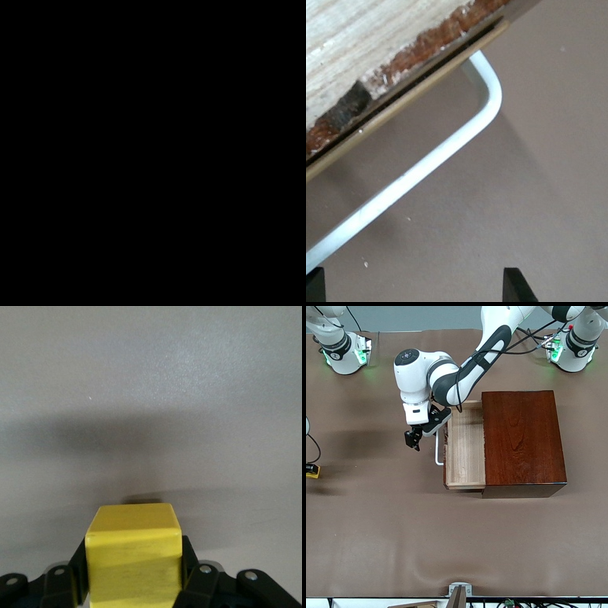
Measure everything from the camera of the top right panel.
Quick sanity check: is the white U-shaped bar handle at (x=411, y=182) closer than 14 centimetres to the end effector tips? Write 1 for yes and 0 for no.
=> 1
